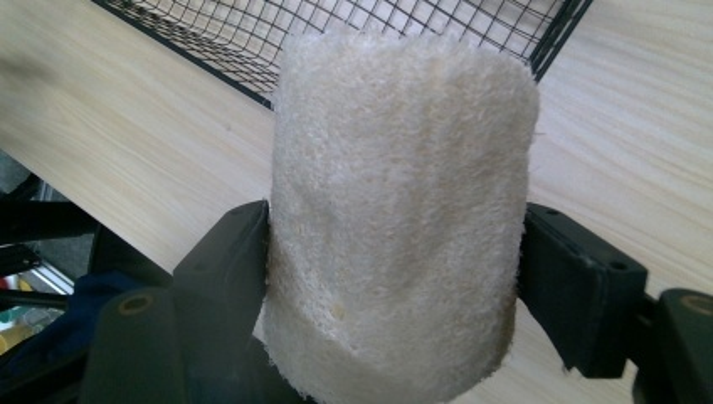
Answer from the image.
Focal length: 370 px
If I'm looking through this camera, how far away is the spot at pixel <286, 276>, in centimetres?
8.0cm
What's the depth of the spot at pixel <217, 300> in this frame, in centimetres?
6.5cm
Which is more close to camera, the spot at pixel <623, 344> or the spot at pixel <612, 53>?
the spot at pixel <623, 344>
